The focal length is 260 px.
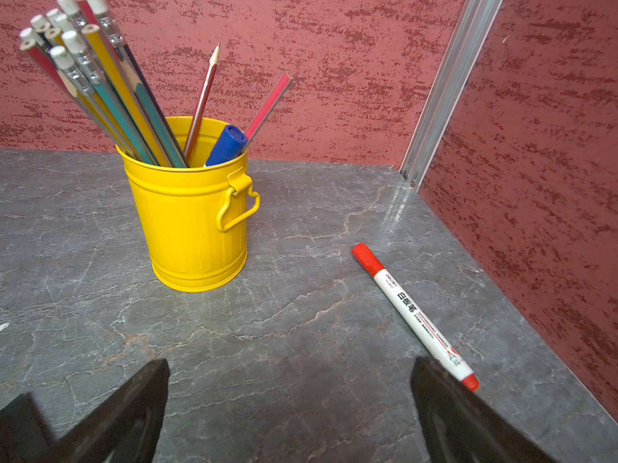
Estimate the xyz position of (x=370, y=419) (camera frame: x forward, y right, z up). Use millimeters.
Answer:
(182, 41, -118)

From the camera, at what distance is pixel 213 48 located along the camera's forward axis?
1.143 feet

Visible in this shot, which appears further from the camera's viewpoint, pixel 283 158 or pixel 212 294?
pixel 283 158

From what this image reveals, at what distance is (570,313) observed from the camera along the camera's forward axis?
30.1 cm

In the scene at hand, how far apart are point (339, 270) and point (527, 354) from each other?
170 mm

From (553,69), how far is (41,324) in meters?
0.546

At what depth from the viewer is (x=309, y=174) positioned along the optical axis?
1.389 feet

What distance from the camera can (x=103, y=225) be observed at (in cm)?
26.3

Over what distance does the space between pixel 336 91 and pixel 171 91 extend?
25.4 cm

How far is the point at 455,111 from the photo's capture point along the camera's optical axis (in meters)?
0.442

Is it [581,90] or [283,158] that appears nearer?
[581,90]

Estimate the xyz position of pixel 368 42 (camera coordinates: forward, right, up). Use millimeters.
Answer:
(391, 87, 263)

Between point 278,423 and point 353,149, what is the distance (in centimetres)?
42.2

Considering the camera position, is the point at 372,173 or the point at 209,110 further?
the point at 372,173

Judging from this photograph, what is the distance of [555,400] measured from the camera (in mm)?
217

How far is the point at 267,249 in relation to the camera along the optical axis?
0.926 ft

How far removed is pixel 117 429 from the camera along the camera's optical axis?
66 millimetres

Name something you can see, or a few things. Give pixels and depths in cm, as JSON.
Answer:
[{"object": "red-capped marker", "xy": [412, 313], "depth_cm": 23.5}]
